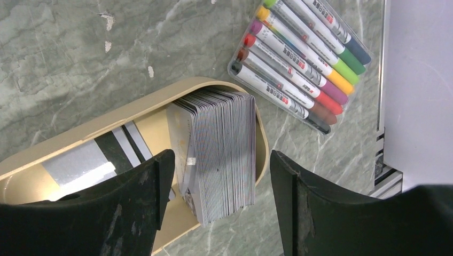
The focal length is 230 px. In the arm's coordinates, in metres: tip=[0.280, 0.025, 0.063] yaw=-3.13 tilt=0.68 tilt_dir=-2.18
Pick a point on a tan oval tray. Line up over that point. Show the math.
Tan oval tray: at (107, 124)
Spot straight below the gripper: (220, 154)
Gap right in the image ~ -0.064 m
Gap up in the image ~ 0.023 m
Image right, in the arm's axes = (cos(yaw), sin(yaw)) = (cos(-3.13), sin(-3.13)) = (-1.000, -0.012)
Image up, in the arm's axes = (-sin(yaw), cos(yaw)) = (0.012, -1.000)
Move = gap right * image right + gap up * image up = -0.064 * (-1.000, -0.012) + 0.023 * (0.012, -1.000) = (0.064, -0.022) m
Goal = tip + move = (0.280, 0.025) + (0.064, -0.022) = (0.344, 0.003) m
Distance to move = sqrt(0.064**2 + (-0.022)**2) = 0.068 m
Already lined up (within 0.02 m)? 0.068 >= 0.02, so no
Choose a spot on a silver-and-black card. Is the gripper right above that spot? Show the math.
Silver-and-black card: at (87, 160)
Spot straight below the gripper: (220, 154)
Gap right in the image ~ -0.083 m
Gap up in the image ~ -0.012 m
Image right, in the arm's axes = (cos(yaw), sin(yaw)) = (cos(-3.13), sin(-3.13)) = (-1.000, -0.012)
Image up, in the arm's axes = (-sin(yaw), cos(yaw)) = (0.012, -1.000)
Move = gap right * image right + gap up * image up = -0.083 * (-1.000, -0.012) + (-0.012) * (0.012, -1.000) = (0.083, 0.013) m
Goal = tip + move = (0.280, 0.025) + (0.083, 0.013) = (0.363, 0.038) m
Distance to move = sqrt(0.083**2 + 0.013**2) = 0.084 m
Lined up (within 0.02 m)? 0.084 >= 0.02, so no
